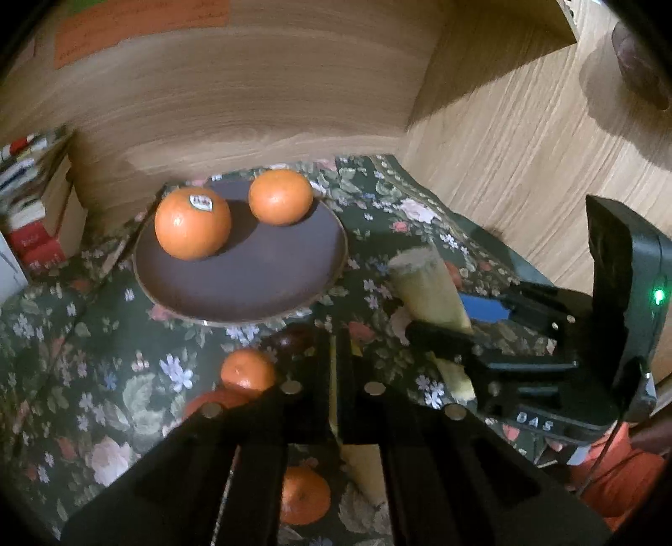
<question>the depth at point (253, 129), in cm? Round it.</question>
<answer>28cm</answer>
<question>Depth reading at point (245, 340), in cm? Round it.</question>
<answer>17cm</answer>
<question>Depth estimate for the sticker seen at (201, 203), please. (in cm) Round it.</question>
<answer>17cm</answer>
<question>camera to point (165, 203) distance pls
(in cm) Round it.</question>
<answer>17cm</answer>
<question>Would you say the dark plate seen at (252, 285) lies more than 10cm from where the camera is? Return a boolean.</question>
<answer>true</answer>
